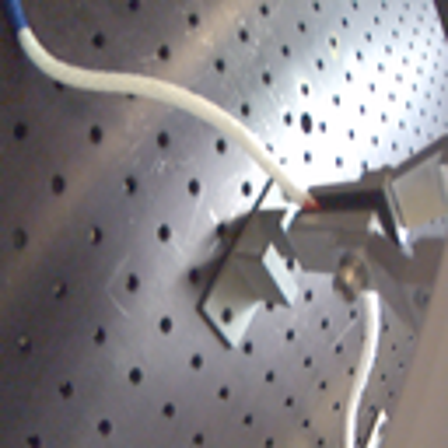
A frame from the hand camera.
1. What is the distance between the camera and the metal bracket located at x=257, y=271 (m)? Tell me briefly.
Estimated at 0.191 m.
